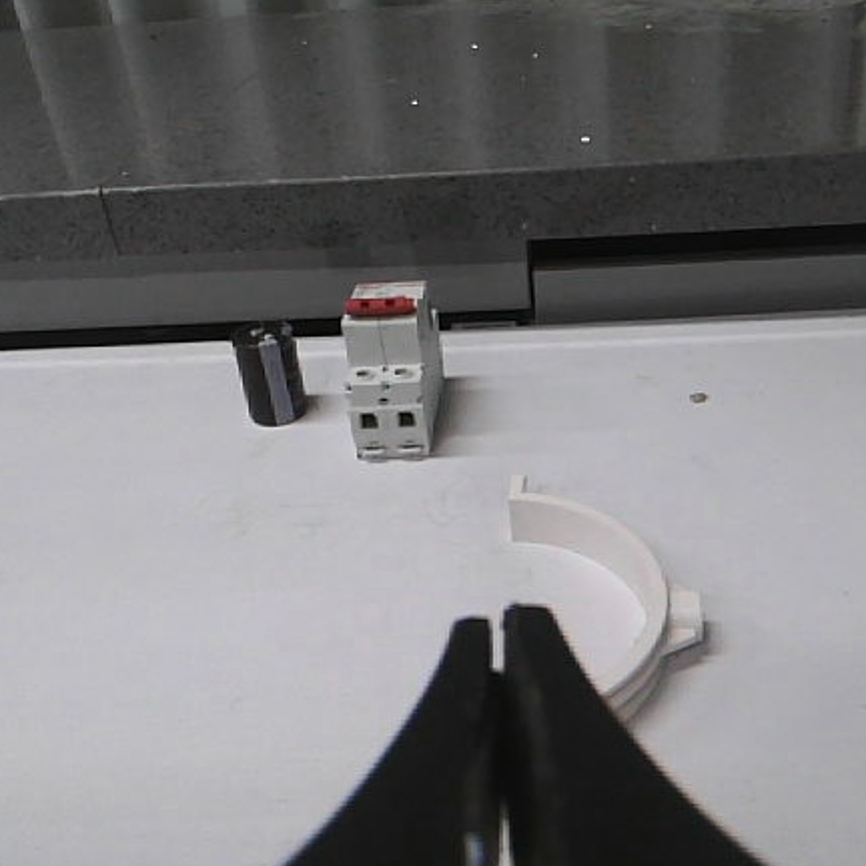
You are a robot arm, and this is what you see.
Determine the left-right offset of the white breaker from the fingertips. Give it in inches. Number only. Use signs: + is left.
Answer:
2.1
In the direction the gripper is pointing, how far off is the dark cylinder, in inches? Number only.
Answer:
14.4
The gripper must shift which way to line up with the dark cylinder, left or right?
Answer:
left
